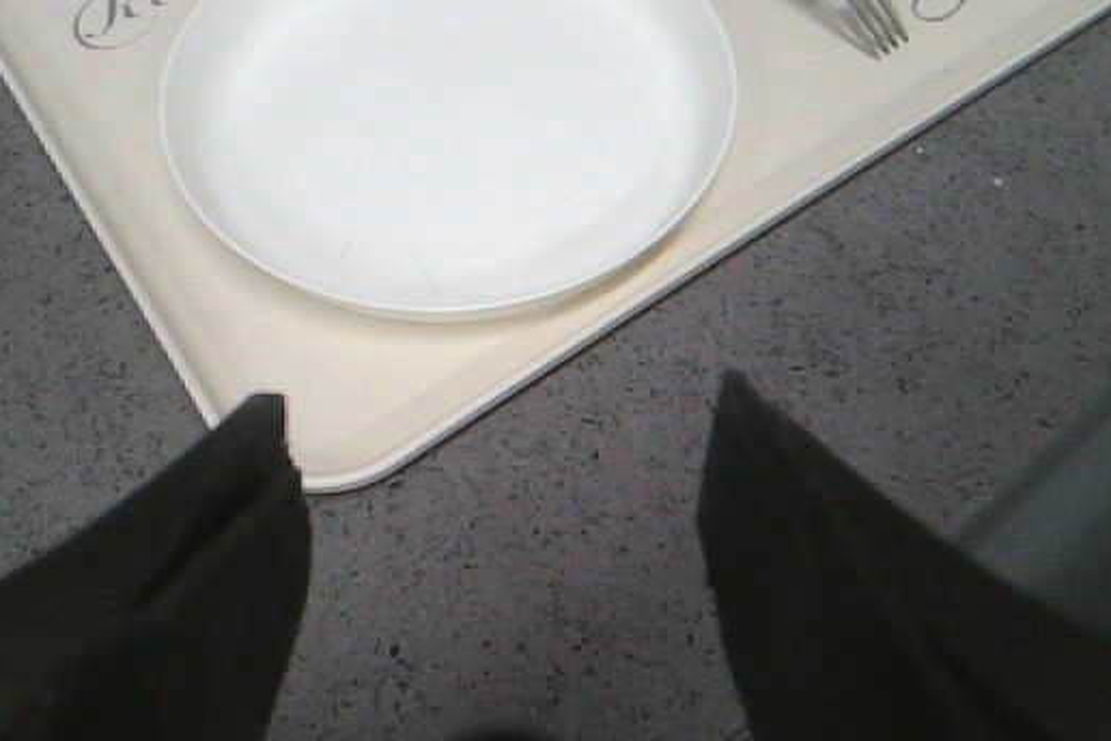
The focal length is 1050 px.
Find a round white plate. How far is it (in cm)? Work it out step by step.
Pixel: (448, 102)
Opposite edges: (162, 105), (735, 105)
Apparent size = 735 − 162 = 573 px
Real size ≈ 18.1 cm
Distance = focal length × real size ÷ apparent size = 1050 × 18.1 ÷ 573 = 33.2 cm
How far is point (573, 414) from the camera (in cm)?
29.1
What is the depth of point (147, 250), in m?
0.32
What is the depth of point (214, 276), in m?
0.32
